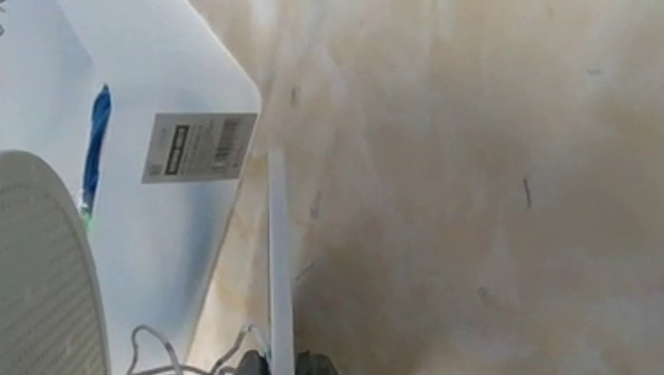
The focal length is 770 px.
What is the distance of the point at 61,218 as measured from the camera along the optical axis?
19.3 centimetres

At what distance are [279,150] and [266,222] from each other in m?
0.03

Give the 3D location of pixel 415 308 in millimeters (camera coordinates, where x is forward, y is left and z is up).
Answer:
(225, -24, -36)

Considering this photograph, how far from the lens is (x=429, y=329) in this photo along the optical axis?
0.22 meters

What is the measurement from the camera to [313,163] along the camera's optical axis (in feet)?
0.87

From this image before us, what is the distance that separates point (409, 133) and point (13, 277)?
0.375 ft

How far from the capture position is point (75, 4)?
29.4cm

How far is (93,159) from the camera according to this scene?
41.2cm

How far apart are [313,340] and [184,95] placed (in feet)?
0.32

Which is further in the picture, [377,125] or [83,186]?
[83,186]

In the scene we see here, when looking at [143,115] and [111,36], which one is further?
[111,36]

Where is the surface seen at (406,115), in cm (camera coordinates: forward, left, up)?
(22.4, -2.1, 2.0)

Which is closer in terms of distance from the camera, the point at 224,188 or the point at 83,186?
the point at 224,188

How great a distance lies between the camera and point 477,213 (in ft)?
0.67

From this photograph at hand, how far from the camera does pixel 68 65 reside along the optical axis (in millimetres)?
401

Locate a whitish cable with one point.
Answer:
(140, 368)

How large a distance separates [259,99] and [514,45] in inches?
4.72

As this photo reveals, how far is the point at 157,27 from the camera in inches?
11.90
